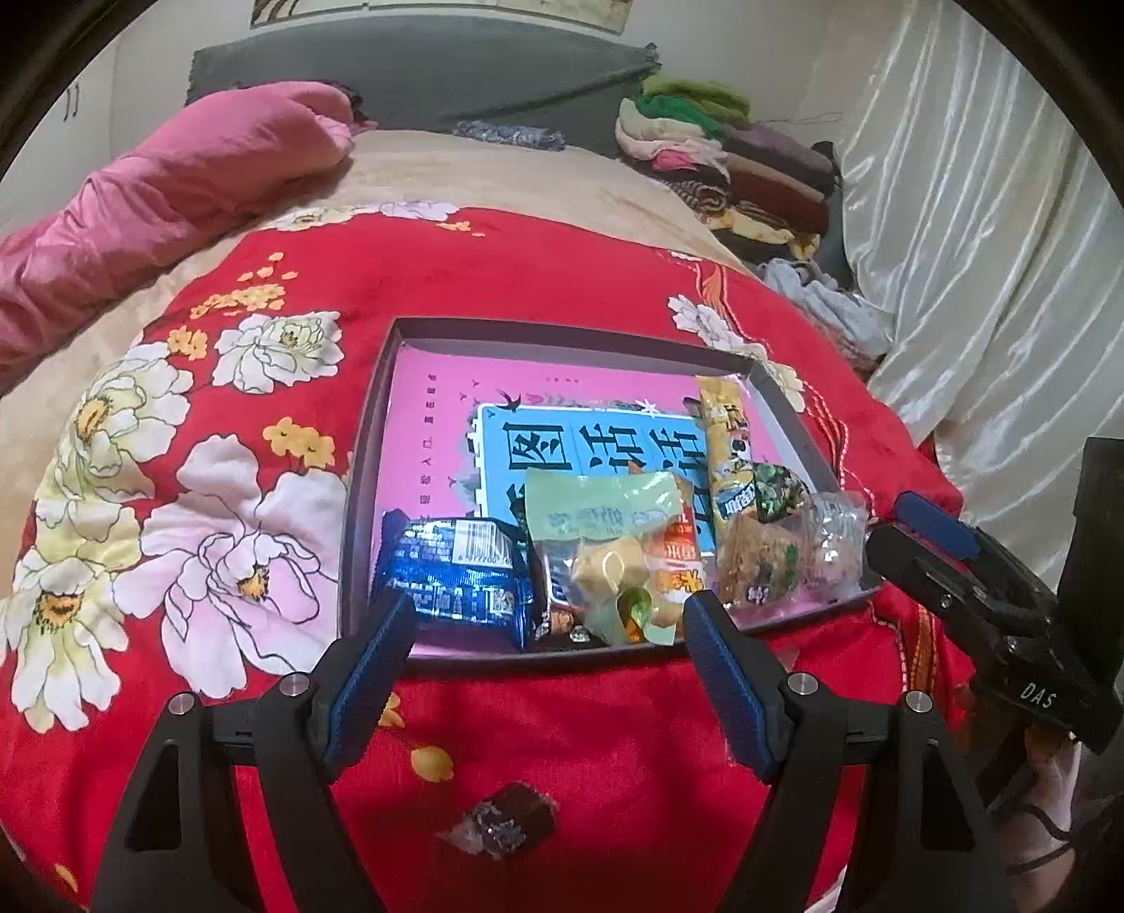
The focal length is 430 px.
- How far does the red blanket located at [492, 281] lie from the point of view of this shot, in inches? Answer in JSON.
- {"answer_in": 15.4}
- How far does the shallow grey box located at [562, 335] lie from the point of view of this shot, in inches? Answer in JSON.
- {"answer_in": 12.1}
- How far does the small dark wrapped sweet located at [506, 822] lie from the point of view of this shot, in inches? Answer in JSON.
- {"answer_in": 4.8}
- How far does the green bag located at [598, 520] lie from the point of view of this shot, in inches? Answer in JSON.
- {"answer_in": 7.8}
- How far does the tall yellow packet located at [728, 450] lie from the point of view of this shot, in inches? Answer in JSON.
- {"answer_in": 9.1}
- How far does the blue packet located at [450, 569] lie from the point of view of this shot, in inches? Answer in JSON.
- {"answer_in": 6.8}
